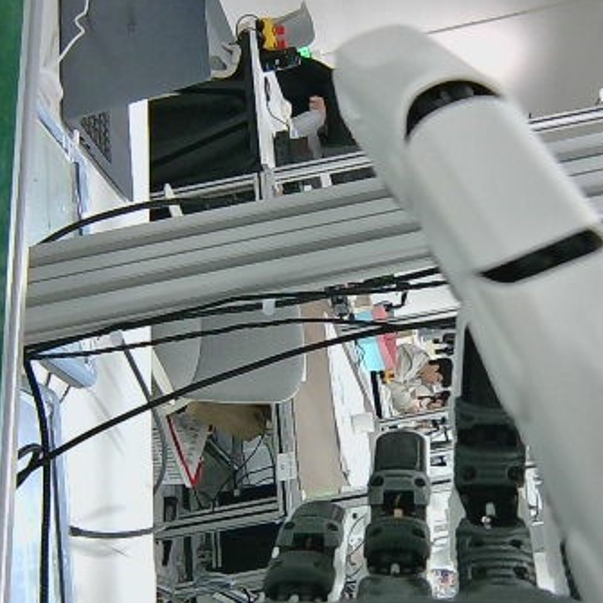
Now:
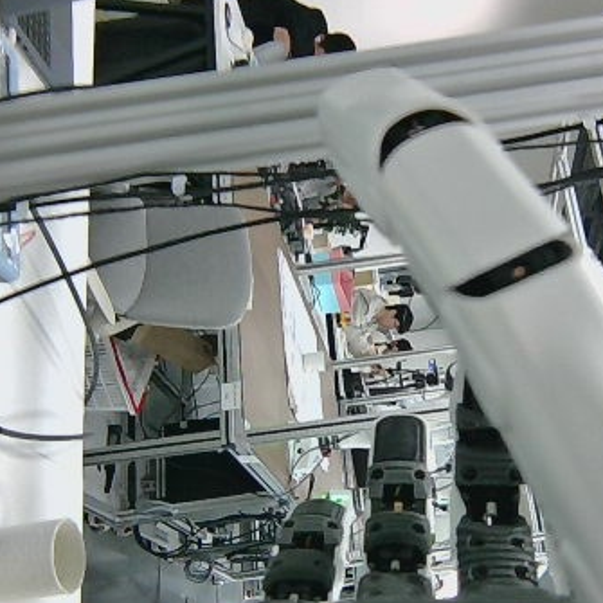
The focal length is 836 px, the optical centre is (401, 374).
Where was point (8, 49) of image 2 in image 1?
[76, 155]
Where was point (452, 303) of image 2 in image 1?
moved
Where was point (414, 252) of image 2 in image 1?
moved
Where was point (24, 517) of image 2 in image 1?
out of view
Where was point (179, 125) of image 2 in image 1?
[271, 247]
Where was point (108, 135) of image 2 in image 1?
[202, 262]
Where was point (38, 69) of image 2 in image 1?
[101, 167]
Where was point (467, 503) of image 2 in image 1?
on the gripper
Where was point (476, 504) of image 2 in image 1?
on the gripper
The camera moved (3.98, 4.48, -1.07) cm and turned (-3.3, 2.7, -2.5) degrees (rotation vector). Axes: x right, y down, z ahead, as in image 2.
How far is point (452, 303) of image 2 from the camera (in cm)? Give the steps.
In image 1: it moved, so can't triangulate
Depth by eye ≈ 13.2 cm
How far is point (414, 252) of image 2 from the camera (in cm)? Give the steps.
In image 1: it moved, so can't triangulate
Depth by eye ≈ 14.3 cm
